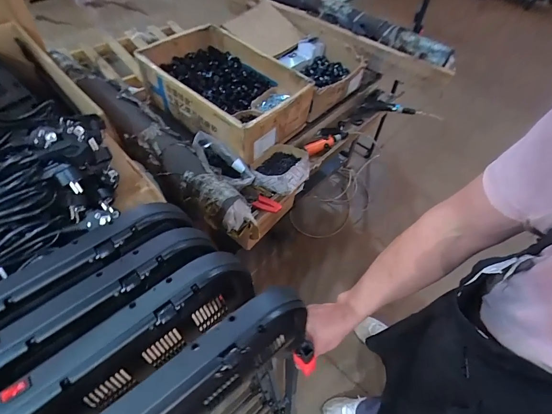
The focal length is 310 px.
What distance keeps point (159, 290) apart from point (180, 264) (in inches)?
2.02

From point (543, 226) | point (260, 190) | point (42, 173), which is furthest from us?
point (260, 190)

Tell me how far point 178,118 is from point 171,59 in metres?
0.27

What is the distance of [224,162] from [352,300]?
2.122 ft

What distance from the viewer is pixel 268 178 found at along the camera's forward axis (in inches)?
36.39

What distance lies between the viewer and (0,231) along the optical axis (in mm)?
439

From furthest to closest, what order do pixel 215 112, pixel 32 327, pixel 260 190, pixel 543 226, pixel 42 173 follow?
pixel 260 190, pixel 215 112, pixel 42 173, pixel 32 327, pixel 543 226

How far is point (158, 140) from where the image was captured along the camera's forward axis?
0.80 metres

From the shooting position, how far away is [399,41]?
3.731 feet

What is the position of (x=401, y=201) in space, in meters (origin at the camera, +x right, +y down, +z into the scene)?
(0.750, -0.030, 1.845)

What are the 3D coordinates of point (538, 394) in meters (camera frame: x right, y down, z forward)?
(0.246, 0.175, 0.290)

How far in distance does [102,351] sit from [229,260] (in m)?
0.18

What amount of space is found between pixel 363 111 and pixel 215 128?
644 millimetres

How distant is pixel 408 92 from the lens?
1.22m

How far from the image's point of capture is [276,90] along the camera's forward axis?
116.4cm

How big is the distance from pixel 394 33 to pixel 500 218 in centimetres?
99.6

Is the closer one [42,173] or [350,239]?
[42,173]

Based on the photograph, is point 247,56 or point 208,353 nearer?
point 208,353

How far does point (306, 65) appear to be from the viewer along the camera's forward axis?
1201mm

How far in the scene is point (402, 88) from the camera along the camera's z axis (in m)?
1.28

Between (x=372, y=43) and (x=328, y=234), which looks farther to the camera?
(x=328, y=234)

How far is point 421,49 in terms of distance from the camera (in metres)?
1.12

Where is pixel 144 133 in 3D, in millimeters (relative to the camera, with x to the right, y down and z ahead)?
(-342, -191, 804)
